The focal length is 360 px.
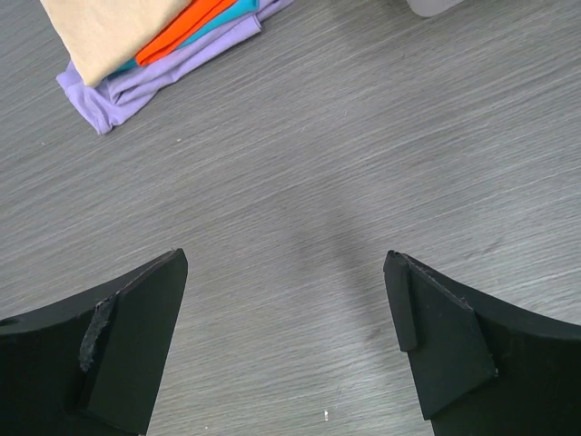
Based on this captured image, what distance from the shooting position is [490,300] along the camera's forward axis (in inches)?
3.63

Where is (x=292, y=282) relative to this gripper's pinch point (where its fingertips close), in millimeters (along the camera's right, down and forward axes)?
(3, 37, 154)

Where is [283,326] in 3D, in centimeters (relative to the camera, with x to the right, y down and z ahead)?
(-0.7, 9.2, 30.2)

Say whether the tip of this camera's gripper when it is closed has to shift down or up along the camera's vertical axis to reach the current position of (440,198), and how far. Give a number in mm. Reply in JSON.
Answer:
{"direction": "up", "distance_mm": 33}

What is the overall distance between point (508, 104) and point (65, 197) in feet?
1.402

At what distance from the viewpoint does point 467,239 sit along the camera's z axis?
270 millimetres

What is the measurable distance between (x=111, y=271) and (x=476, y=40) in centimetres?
38.8

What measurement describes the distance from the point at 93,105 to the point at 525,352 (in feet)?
1.307

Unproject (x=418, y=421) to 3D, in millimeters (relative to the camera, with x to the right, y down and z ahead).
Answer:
(96, 155, 267)

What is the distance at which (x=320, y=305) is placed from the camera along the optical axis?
295 mm

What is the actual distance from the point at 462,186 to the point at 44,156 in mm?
426

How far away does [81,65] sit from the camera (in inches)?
12.52

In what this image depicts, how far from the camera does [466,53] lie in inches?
11.09

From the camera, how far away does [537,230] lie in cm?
25.8

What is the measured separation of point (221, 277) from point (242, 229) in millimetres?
48

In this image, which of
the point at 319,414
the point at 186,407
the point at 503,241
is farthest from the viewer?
the point at 186,407

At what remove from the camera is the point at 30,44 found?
41.1cm

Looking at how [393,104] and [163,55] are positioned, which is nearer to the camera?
[393,104]

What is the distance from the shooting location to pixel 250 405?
30.4 cm

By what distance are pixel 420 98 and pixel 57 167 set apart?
37.5 cm

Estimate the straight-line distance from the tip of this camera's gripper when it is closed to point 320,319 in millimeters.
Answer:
161

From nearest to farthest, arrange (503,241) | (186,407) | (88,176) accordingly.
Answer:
(503,241), (186,407), (88,176)

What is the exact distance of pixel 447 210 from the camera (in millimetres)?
276

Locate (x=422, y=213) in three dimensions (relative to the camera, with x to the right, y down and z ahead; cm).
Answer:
(10.3, -0.4, 28.0)

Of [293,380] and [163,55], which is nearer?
[293,380]

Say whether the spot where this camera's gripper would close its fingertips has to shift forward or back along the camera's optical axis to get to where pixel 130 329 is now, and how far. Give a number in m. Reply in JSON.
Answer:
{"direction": "back", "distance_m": 0.050}
